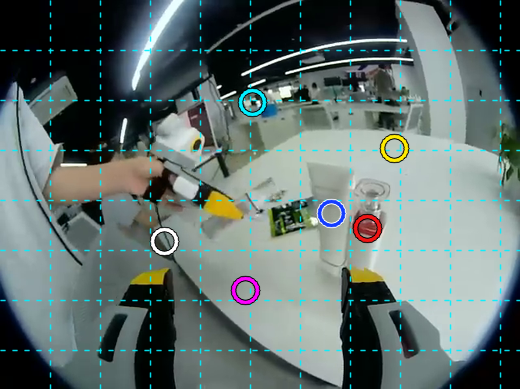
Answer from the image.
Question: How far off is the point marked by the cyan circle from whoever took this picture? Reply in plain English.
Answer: The range from the camera to the point marked by the cyan circle is 477.8 centimetres.

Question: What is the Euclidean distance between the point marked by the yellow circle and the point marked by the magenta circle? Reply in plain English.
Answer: The estimated distance from the point marked by the magenta circle to the point marked by the yellow circle is 80.0 centimetres.

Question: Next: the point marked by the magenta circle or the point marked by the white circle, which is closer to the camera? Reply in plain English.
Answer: Weighing the point marked by the magenta circle against the point marked by the white circle for camera distance, the nearer is the point marked by the magenta circle.

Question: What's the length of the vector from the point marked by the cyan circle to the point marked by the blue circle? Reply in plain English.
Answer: The vector from the point marked by the cyan circle to the point marked by the blue circle has a length of 541.5 centimetres.

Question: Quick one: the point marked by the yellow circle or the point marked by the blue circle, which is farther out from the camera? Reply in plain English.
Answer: Depth comparison of the point marked by the blue circle and the point marked by the yellow circle: the farther is the point marked by the yellow circle.

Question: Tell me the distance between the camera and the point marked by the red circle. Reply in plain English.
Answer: The camera is separated from the point marked by the red circle by 15.6 centimetres.

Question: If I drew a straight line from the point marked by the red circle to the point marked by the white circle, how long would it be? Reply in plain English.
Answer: The distance separating the point marked by the red circle and the point marked by the white circle is roughly 53.3 centimetres.

